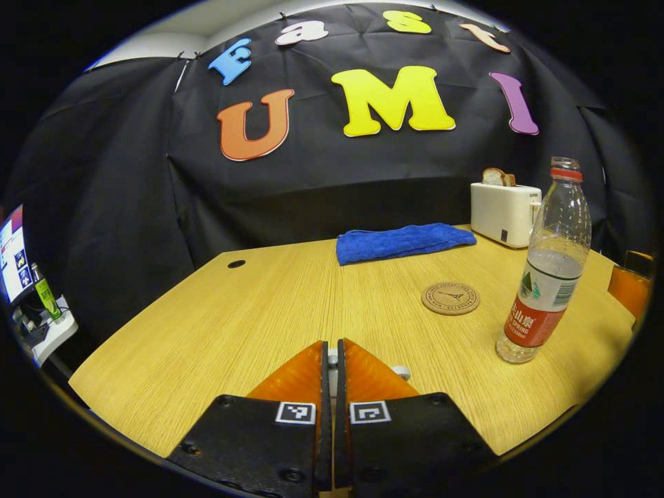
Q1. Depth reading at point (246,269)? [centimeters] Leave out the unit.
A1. 53.7

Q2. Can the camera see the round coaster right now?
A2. Yes.

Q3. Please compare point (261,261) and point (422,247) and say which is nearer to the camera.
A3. point (422,247)

